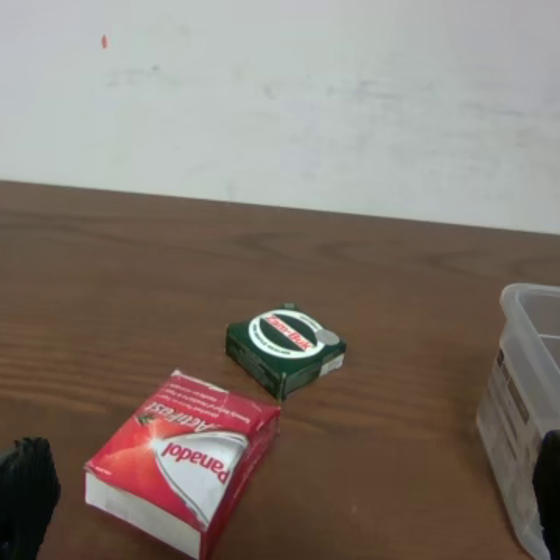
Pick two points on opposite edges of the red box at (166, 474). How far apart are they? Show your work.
Actual size ~ 8.2 cm
Edge pixels: (139, 528), (213, 385)
Apparent size = sqrt((213 - 139)**2 + (528 - 385)**2) = 161 px
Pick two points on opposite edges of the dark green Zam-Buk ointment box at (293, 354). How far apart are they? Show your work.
Actual size ~ 6.2 cm
Edge pixels: (253, 318), (317, 377)
Apparent size = sqrt((317 - 253)**2 + (377 - 318)**2) = 87 px
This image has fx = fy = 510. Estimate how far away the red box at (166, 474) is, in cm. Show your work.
Depth = focal length * actual size / apparent size = 510 * 8.2 / 161 = 26.0 cm
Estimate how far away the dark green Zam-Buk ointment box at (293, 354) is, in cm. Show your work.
Depth = focal length * actual size / apparent size = 510 * 6.2 / 87 = 36.3 cm
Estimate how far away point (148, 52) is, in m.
0.534
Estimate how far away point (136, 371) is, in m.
0.355
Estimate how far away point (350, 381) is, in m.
0.366
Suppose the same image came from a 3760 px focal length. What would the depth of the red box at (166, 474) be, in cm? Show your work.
Depth = focal length * actual size / apparent size = 3760 * 8.2 / 161 = 191.5 cm
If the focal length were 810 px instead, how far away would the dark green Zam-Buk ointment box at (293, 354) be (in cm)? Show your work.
Depth = focal length * actual size / apparent size = 810 * 6.2 / 87 = 57.7 cm
